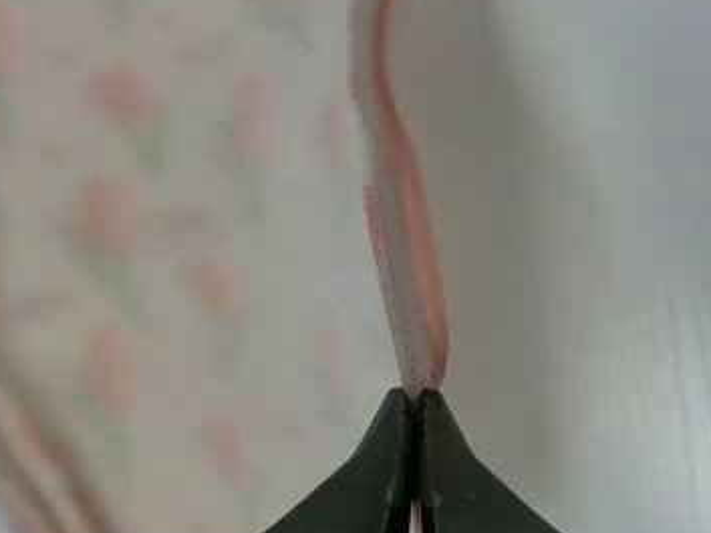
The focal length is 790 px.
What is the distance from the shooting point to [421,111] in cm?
23.7

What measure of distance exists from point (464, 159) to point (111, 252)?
0.12m

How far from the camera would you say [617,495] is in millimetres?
224

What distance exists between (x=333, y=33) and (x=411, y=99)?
0.105ft

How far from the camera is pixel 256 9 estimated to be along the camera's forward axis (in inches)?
9.84

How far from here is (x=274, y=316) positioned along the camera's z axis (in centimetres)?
25.0

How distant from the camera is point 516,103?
23.1 centimetres

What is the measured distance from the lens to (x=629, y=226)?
223mm

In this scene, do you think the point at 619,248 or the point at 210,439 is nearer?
the point at 619,248

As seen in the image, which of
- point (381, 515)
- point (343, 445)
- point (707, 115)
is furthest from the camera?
point (343, 445)

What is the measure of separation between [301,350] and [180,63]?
9.9cm

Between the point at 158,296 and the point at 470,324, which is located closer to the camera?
the point at 470,324

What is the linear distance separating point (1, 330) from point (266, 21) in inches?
5.35

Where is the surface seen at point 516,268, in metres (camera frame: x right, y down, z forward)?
(0.048, 0.001, 0.231)

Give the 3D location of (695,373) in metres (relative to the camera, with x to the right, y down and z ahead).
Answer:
(0.098, 0.031, 0.219)

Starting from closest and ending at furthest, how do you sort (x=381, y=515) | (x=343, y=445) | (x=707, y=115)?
(x=381, y=515) → (x=707, y=115) → (x=343, y=445)

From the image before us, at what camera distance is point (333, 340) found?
245 millimetres

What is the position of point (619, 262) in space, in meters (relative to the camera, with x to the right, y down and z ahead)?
(0.077, -0.001, 0.224)

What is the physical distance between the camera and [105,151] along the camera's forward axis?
0.26 m

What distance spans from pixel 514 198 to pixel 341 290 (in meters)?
0.06

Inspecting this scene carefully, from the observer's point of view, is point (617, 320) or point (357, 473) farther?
point (617, 320)

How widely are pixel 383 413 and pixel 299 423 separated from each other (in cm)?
12.1

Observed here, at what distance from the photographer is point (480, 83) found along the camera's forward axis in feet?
0.77
